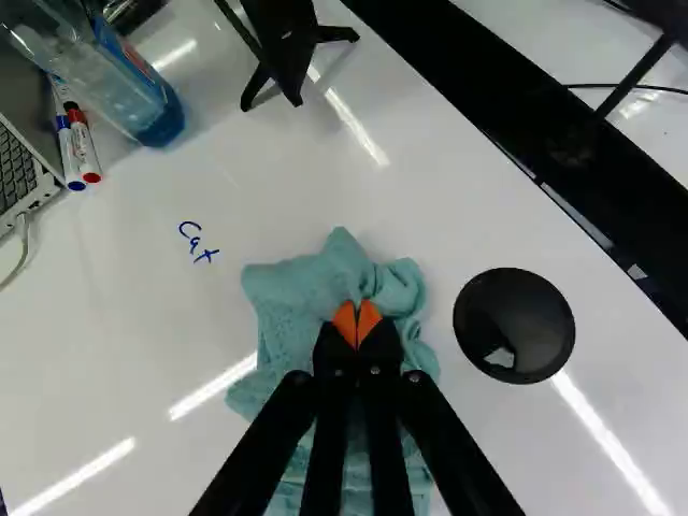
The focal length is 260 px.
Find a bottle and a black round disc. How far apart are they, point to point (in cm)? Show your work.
Bottle: pixel (133, 97), depth ≈ 23.9 cm
Black round disc: pixel (514, 325), depth ≈ 19.8 cm
Offset in the image plane ≈ 39.5 cm
Depth offset = 23.9 - 19.8 = 4.1 cm
Distance = √(offset in the image plane² + depth offset²) = √(39.5² + 4.1²) = 39.7 cm
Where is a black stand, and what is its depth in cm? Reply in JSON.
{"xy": [289, 42], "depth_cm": 19.4}
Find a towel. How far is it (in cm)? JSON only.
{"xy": [291, 300], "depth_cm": 18.9}
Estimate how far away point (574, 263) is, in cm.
20.4
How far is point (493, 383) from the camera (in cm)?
19.2
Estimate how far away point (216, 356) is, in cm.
22.8
